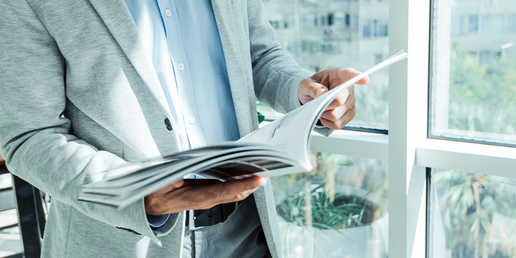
* **the open magazine depth from viewpoint:** 64.2 centimeters
* **the spot at pixel (x=12, y=69) z-depth:** 87.8 centimeters
* **the open magazine seen at (x=226, y=156)–the spot at pixel (x=56, y=72) distance:** 41.4 centimeters
* **the spot at pixel (x=83, y=29) z-depth:** 91.8 centimeters
* **depth at the spot at pixel (x=56, y=72):** 92.1 centimeters
